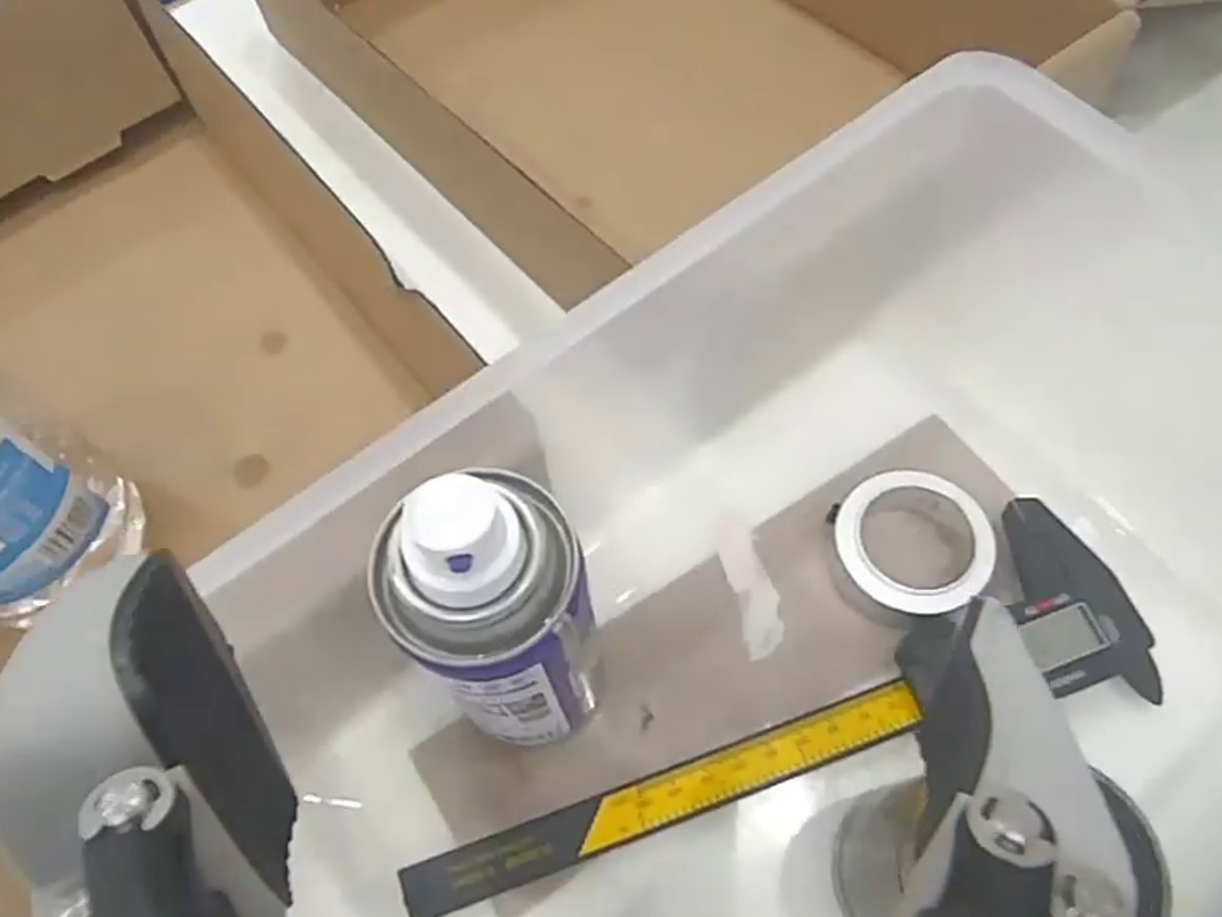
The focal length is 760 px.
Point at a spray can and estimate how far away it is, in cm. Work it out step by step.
Position in the image: (475, 572)
Opposite edges: (381, 624), (586, 595)
Apparent size = √((586 - 381)² + (624 - 595)²) = 207 px
Actual size ≈ 4.1 cm
Depth = focal length · actual size / apparent size = 760 · 4.1 / 207 = 15.1 cm
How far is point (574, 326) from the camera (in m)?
0.180
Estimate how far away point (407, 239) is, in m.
0.322
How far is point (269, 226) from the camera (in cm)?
32.6
